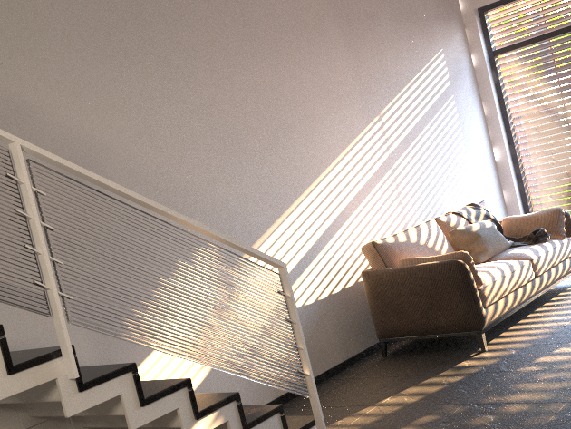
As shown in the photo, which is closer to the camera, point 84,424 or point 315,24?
point 84,424

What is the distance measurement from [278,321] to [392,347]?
2.52m

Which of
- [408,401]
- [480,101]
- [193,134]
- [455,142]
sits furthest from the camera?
[480,101]

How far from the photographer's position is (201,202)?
5.34 m

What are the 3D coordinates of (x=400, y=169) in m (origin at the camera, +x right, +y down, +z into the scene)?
(1.05, -0.41, 7.38)

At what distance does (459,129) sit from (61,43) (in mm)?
4894

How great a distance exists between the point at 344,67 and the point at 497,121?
267 centimetres

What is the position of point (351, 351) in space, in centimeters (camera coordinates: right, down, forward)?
(52, 108, 633)

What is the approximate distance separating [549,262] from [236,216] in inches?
114

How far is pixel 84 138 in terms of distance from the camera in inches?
185

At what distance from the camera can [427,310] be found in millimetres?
5926

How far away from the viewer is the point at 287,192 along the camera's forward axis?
6.06 meters

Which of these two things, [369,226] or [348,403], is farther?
[369,226]

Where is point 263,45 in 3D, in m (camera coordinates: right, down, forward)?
(-0.17, -1.28, 6.14)

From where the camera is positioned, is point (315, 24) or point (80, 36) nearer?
point (80, 36)

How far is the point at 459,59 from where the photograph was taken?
8.73 meters

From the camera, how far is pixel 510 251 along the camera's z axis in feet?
22.8

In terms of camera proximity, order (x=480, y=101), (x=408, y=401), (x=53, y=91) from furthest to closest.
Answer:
(x=480, y=101), (x=408, y=401), (x=53, y=91)

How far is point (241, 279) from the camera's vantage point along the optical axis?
4.12 metres

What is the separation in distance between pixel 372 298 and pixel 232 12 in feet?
7.89

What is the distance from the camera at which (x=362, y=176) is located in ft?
22.6

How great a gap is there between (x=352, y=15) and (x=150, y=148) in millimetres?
2894

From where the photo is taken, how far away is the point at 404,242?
6.42 m
